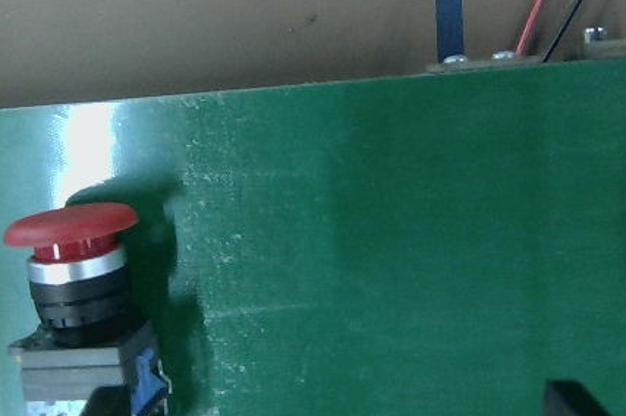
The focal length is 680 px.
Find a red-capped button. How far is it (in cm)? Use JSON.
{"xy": [76, 233], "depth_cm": 20.8}
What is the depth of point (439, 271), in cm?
21.1
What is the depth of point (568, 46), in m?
0.268
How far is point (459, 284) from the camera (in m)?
0.210
